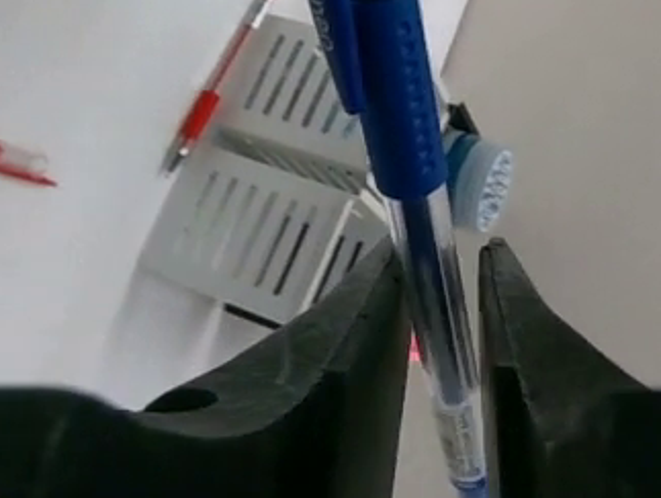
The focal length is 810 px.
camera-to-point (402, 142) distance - 10 centimetres
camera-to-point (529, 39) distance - 73 centimetres
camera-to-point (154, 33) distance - 41 centimetres
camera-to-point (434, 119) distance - 10 centimetres
